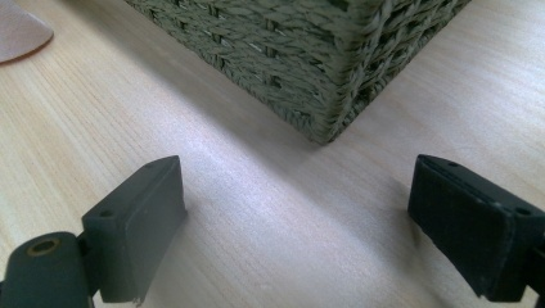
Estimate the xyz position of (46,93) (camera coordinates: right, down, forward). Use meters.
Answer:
(-0.104, -0.028, 0.128)

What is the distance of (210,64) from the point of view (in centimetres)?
13.4

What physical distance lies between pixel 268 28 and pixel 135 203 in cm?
6.3

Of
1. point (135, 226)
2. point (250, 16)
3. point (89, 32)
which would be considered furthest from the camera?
point (89, 32)

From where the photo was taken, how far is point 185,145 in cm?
11.4

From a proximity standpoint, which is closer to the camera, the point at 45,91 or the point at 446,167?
the point at 446,167

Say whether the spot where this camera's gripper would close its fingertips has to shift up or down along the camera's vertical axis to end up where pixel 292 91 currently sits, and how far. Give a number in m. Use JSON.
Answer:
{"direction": "up", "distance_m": 0.029}

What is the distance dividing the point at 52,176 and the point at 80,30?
0.09m

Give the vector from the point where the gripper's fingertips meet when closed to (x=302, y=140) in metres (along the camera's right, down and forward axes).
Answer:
(0.004, -0.012, 0.002)

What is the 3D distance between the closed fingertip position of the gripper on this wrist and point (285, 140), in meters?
0.01

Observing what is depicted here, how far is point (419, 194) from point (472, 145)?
0.05 metres

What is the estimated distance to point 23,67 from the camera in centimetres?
13.6

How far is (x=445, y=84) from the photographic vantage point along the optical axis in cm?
12.6

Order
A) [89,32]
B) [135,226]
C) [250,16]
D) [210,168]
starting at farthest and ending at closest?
[89,32]
[210,168]
[250,16]
[135,226]

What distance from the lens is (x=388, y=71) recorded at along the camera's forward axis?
115 mm

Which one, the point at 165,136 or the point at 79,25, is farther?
the point at 79,25

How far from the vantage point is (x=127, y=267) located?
0.06 m

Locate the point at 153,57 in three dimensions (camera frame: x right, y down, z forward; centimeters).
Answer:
(-5.9, -4.8, 13.8)

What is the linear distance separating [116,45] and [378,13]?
0.13 meters

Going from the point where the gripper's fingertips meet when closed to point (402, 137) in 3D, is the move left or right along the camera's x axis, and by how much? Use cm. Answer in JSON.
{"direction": "right", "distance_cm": 4.5}

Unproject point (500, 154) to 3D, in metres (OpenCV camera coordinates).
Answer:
(0.090, 0.000, 0.109)

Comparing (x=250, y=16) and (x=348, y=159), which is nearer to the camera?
(x=250, y=16)

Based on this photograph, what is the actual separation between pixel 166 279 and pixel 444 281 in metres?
0.09

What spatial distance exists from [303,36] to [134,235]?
0.218 feet

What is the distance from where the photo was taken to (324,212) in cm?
10.0

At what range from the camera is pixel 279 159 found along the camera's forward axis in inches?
4.33

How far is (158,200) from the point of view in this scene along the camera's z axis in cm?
7.1
